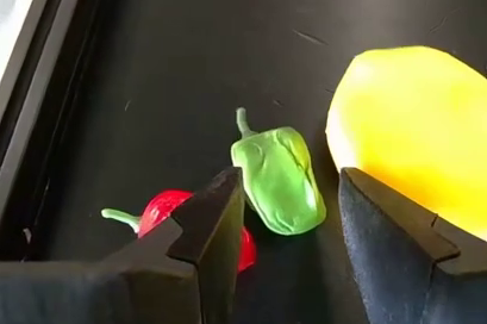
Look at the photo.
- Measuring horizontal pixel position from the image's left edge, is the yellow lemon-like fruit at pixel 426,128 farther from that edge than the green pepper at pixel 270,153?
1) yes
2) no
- 1
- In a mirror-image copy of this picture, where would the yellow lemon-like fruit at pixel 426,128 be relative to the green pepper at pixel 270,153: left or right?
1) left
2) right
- 1
